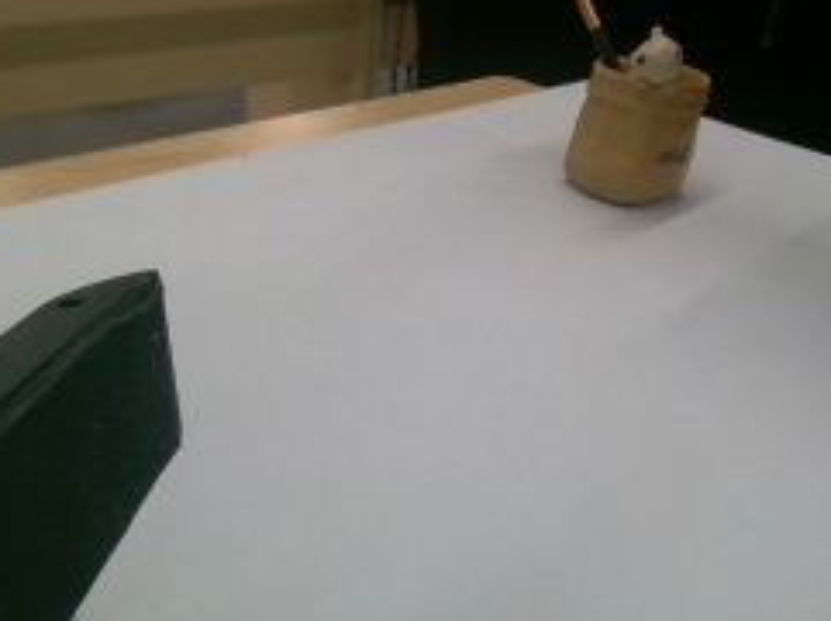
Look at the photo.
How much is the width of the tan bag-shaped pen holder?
7.4 cm
